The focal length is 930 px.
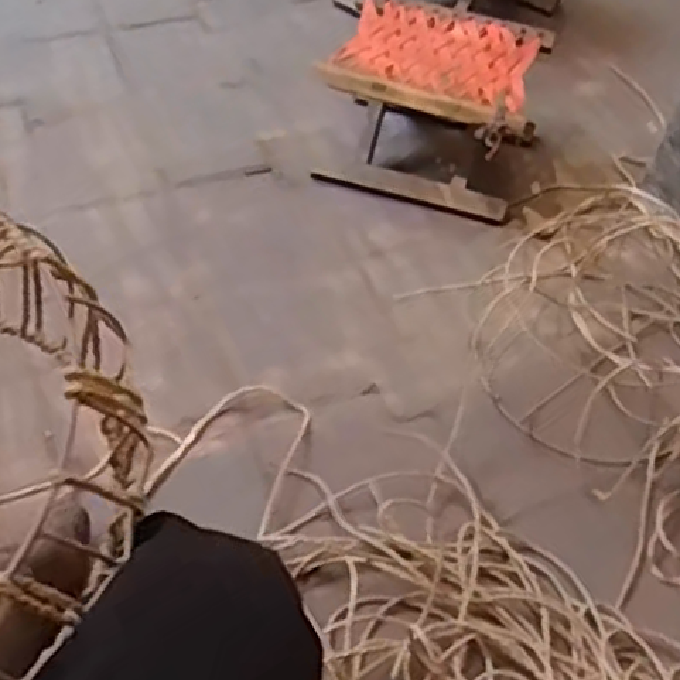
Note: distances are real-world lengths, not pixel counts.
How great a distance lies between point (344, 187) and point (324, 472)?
1.557 ft

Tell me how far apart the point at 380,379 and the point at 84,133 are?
0.58 metres

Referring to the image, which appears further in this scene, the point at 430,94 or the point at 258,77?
the point at 258,77

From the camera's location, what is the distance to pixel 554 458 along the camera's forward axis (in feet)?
3.31

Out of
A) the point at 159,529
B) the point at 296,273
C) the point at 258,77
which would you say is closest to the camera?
the point at 159,529

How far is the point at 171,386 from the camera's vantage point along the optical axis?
3.523ft

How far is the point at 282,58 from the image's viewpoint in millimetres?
1512

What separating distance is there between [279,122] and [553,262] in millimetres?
500

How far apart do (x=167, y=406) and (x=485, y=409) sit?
1.161 ft

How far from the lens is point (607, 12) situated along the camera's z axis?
1966mm

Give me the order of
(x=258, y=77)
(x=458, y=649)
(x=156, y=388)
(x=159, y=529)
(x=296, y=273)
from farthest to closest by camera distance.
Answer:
(x=258, y=77), (x=296, y=273), (x=156, y=388), (x=458, y=649), (x=159, y=529)

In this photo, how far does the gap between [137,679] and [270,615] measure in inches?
2.35

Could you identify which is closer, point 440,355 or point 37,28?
point 440,355

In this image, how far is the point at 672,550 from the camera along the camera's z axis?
3.147ft

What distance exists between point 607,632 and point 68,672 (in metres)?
0.63

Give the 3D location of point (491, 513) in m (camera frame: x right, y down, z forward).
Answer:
(0.157, 0.179, 0.964)

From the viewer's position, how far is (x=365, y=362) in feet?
3.63

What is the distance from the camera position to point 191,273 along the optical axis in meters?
1.17

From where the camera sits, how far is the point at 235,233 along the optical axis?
122.7 centimetres

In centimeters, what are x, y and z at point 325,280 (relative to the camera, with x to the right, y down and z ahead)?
(-1.7, -7.6, 118.0)

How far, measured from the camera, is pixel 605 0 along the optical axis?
76.88 inches

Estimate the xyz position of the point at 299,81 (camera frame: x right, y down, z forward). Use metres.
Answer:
(-0.065, -0.411, 1.455)

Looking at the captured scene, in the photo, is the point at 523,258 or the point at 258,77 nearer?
the point at 523,258
